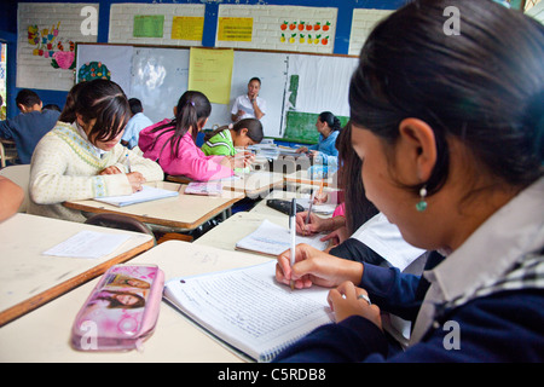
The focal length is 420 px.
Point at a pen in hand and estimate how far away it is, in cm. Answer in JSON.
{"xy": [293, 235], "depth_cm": 66.9}
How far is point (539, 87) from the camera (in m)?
0.421
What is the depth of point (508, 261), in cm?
41.8
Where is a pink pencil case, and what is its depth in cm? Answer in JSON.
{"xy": [120, 310], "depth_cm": 53.8}
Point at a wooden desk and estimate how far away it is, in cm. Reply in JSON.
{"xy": [168, 208], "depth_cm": 115.4}
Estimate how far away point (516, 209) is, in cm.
42.8
